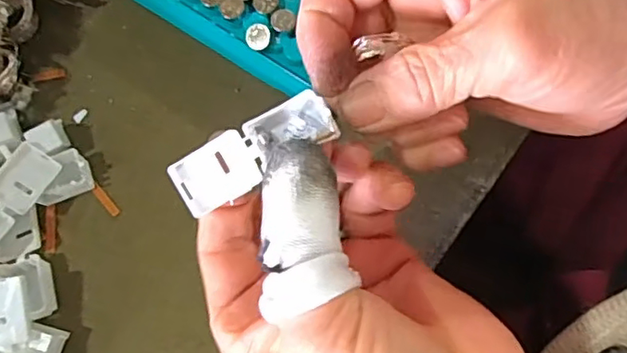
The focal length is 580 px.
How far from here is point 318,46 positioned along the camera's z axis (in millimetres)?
183

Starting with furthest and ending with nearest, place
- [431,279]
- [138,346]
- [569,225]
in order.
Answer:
[569,225] > [138,346] > [431,279]

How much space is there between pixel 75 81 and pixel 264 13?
10.0 centimetres

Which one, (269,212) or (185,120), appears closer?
(269,212)

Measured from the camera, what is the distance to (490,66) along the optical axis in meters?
0.162

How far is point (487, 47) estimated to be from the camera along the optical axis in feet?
0.528

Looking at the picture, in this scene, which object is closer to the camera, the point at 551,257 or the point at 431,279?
the point at 431,279

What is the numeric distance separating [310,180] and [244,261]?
4.9cm

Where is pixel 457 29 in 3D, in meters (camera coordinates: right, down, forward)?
(0.043, -0.044, 0.173)

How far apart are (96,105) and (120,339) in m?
0.110

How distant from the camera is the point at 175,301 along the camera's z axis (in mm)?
257

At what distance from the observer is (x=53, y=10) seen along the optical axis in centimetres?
29.1

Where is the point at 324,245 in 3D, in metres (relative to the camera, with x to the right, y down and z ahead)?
(0.003, 0.019, 0.162)

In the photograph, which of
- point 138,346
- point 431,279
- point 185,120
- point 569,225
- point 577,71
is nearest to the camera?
point 577,71

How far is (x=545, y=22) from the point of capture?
0.515 feet

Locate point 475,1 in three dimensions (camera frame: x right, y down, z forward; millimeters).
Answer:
(48, -52, 173)

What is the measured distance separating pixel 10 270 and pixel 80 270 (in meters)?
0.028

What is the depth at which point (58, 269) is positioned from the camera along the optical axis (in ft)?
0.855

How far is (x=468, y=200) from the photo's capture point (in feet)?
0.873

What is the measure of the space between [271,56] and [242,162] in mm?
93

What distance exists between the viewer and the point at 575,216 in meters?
0.348

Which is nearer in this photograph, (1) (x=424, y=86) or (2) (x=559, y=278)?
(1) (x=424, y=86)

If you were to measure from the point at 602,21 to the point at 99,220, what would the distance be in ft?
0.709
